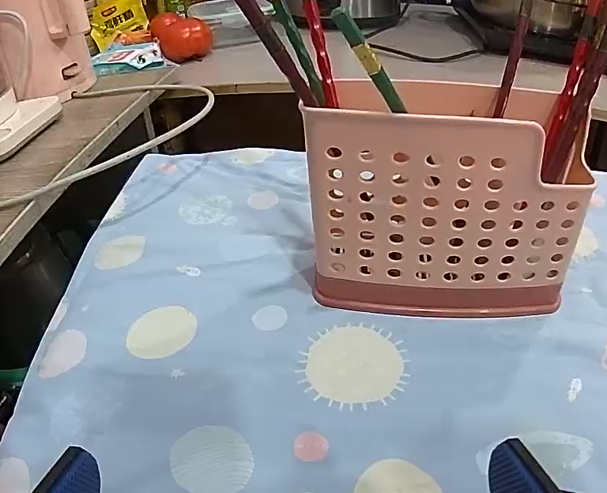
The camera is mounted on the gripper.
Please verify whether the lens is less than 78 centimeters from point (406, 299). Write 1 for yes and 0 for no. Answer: 1
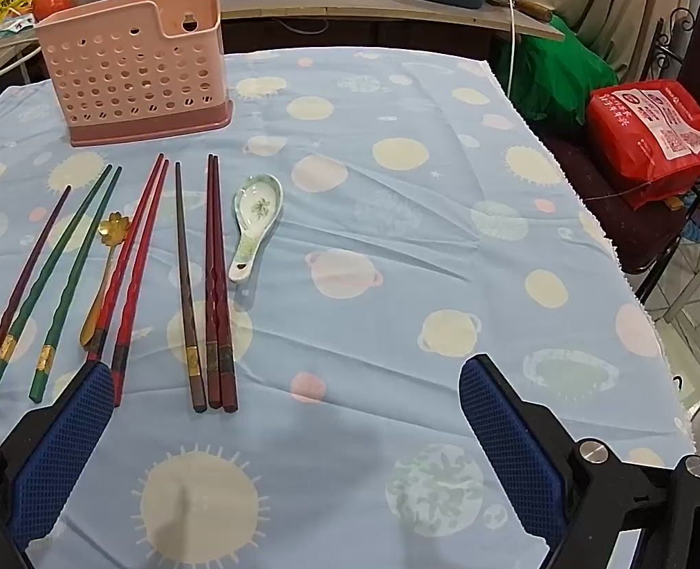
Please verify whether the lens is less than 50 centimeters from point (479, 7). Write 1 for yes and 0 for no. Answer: 0
